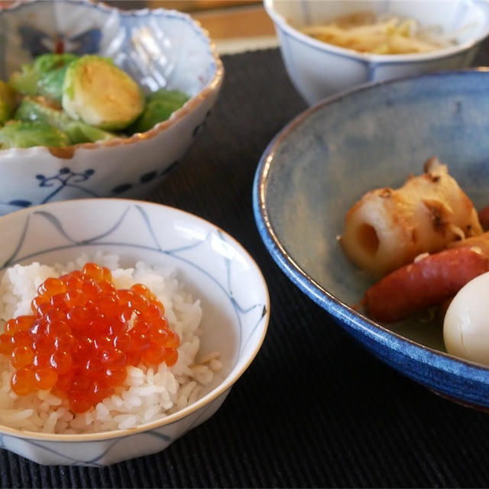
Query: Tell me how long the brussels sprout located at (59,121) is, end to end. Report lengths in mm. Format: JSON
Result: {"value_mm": 40}
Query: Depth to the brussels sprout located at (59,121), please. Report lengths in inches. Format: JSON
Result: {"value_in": 15.3}
